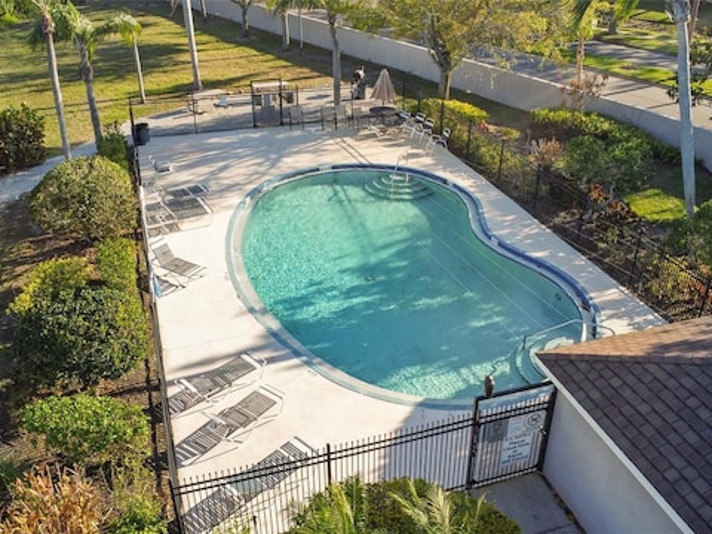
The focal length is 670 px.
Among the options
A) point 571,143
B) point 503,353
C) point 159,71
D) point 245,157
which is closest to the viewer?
point 503,353

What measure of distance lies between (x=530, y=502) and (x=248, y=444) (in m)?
5.06

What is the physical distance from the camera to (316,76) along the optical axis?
35.6m

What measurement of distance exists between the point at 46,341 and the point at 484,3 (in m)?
20.9

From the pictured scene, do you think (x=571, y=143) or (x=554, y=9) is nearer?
(x=571, y=143)

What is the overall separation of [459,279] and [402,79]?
1940cm

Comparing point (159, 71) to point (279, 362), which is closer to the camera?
point (279, 362)

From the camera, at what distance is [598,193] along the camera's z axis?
1992 centimetres

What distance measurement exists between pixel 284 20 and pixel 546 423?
34132mm

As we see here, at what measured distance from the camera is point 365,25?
2807 centimetres

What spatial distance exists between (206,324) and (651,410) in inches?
390

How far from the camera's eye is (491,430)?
11292 millimetres

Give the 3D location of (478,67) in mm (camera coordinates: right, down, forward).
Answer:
(5843, -9517, 31780)

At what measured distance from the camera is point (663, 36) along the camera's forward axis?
44843mm

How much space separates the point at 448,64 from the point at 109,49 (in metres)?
23.2

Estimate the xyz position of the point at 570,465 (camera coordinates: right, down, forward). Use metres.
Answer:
(3.55, 3.28, 10.99)

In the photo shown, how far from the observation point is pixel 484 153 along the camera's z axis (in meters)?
23.9

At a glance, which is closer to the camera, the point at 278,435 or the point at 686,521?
the point at 686,521

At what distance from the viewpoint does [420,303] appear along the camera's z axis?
56.4 feet

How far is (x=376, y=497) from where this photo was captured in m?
9.98

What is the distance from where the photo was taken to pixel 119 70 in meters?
36.2

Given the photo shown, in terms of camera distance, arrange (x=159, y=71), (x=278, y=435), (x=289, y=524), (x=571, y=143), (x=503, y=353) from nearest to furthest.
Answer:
(x=289, y=524), (x=278, y=435), (x=503, y=353), (x=571, y=143), (x=159, y=71)

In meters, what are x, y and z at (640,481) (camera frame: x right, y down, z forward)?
(3.75, 2.83, 8.71)
